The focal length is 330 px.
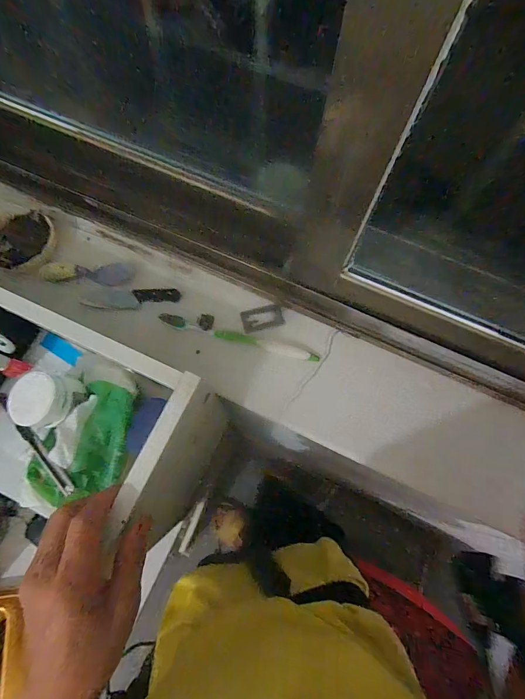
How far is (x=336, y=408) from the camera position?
1.242 feet

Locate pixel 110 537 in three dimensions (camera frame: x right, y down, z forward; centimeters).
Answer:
(-10.9, 13.5, 24.1)

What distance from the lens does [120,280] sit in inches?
15.49

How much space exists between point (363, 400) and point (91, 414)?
0.937ft

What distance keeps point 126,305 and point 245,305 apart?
0.452 ft

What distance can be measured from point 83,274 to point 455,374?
0.434m

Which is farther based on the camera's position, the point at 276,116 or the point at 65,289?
the point at 276,116

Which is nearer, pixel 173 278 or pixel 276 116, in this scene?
pixel 173 278

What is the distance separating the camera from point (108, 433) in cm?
32.6

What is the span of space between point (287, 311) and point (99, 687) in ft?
1.132

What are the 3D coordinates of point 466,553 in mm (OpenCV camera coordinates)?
(180, 181, 296)

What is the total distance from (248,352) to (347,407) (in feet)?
0.421

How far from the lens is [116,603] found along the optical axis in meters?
0.229

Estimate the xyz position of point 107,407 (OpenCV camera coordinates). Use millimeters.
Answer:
(-151, 56, 327)

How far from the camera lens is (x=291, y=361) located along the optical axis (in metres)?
0.376

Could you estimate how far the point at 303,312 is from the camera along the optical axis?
1.278 feet

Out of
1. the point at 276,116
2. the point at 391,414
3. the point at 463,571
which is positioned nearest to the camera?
the point at 463,571

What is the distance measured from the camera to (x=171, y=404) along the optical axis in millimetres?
276

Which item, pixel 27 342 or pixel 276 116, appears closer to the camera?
pixel 27 342

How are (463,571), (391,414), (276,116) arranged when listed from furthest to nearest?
(276,116) → (391,414) → (463,571)

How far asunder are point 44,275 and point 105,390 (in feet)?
0.541

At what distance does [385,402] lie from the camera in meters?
0.380

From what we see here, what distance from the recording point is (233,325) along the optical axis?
38.9cm
